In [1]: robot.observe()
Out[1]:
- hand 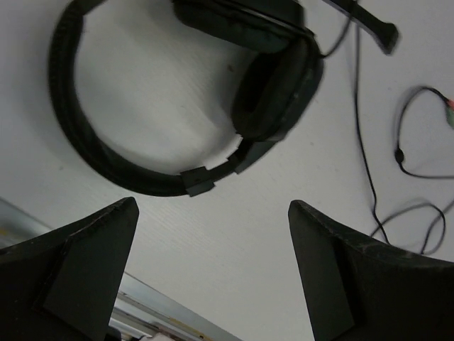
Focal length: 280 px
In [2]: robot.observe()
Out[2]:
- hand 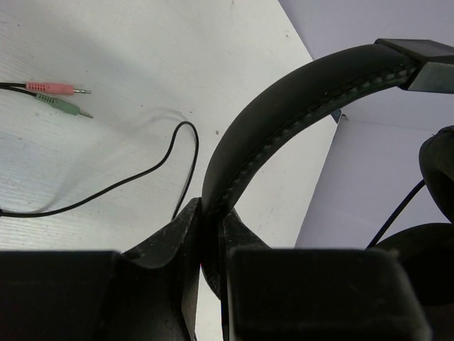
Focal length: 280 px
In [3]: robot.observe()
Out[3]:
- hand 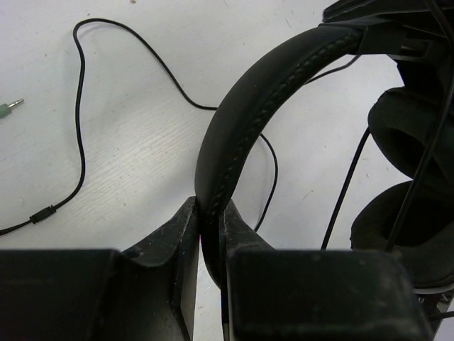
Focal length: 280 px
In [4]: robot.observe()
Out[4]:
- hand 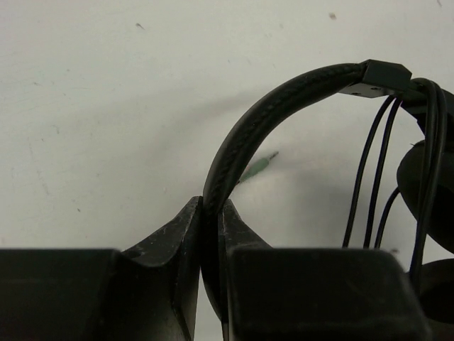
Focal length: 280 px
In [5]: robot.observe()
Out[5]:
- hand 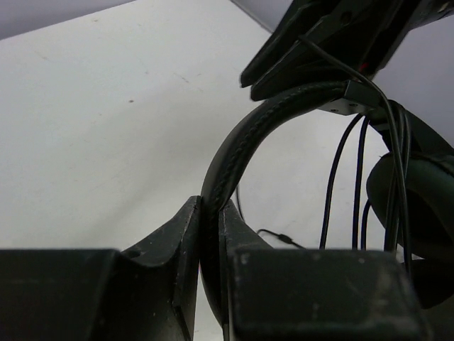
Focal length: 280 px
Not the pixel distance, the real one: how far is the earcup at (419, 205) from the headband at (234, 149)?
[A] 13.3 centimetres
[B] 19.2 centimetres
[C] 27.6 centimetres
A
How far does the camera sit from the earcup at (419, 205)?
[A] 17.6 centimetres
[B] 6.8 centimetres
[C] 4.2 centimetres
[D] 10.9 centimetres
A
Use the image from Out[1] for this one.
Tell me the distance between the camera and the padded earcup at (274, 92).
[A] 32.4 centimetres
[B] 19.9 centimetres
B
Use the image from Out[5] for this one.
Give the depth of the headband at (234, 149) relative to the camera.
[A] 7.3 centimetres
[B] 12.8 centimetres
B
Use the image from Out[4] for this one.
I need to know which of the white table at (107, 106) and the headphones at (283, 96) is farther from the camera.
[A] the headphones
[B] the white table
B
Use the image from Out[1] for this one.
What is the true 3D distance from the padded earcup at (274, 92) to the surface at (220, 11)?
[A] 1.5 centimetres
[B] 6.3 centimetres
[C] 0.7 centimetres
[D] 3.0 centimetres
B
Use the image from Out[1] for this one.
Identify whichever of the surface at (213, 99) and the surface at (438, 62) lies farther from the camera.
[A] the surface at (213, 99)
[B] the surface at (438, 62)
B
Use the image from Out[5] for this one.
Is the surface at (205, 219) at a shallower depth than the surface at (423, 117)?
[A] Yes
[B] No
A
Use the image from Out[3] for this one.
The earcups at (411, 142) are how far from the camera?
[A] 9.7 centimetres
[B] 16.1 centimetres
B
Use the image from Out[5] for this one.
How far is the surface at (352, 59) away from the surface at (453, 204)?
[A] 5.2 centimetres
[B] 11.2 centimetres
B
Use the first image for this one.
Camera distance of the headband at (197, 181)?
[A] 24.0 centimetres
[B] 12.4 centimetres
A
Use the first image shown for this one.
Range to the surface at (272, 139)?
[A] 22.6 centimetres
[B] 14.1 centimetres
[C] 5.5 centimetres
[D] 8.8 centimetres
A
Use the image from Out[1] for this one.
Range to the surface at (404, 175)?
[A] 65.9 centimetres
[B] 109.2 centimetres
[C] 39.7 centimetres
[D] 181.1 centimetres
C
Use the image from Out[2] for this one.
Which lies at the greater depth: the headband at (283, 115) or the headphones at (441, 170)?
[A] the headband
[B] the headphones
B
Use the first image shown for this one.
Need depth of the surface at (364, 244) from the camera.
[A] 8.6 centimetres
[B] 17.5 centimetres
A
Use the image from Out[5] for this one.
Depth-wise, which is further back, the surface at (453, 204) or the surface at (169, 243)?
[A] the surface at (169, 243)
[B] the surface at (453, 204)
B
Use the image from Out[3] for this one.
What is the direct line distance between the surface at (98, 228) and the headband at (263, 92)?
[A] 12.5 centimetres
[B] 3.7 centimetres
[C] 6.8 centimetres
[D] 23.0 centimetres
D
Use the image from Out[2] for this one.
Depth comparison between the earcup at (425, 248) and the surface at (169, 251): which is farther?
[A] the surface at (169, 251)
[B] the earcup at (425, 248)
B
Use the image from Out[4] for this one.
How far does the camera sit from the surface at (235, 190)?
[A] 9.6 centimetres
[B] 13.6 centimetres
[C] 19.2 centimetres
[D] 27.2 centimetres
D
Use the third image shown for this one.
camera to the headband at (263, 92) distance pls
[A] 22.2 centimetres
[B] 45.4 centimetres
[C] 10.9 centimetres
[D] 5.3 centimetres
C
